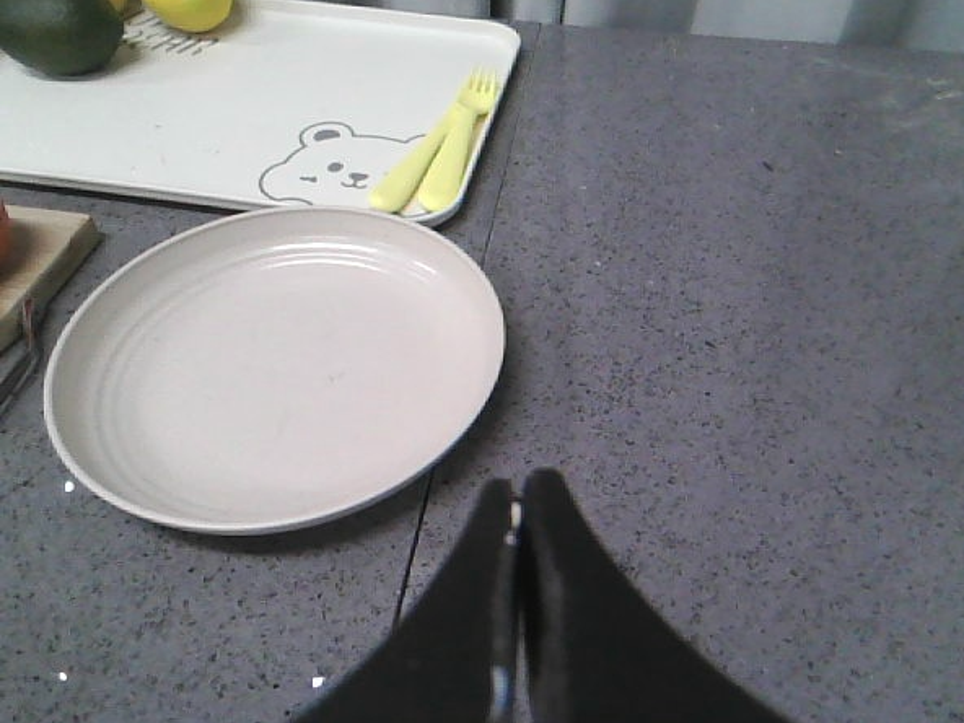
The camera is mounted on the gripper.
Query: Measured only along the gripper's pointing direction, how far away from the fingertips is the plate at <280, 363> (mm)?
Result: 256 mm.
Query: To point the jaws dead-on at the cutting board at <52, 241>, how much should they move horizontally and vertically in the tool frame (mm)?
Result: Left 251 mm / down 43 mm.
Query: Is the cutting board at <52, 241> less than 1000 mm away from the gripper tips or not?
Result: Yep.
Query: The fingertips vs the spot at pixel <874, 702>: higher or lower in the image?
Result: Higher.
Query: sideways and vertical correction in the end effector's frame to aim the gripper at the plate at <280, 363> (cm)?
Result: Left 11.5 cm / down 8.5 cm.
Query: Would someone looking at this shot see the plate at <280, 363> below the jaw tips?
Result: Nope.
